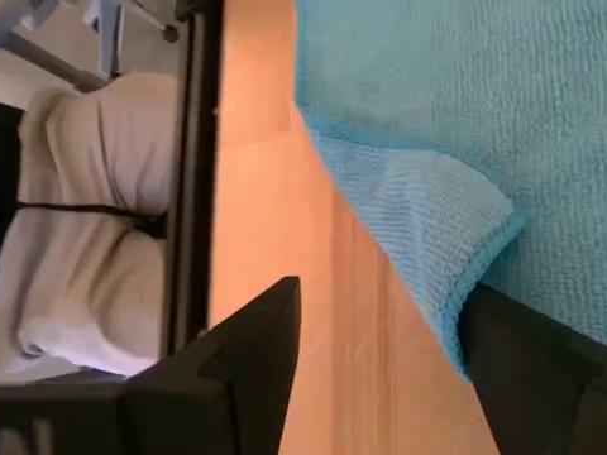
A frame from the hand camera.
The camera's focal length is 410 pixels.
Before grasping the cloth near column 578, row 99, what lateral and vertical alignment move is needed, in millimeters? Use signs: + is right and down.
(57, -49)
Depth reading at the cloth near column 578, row 99, in millimeters?
120
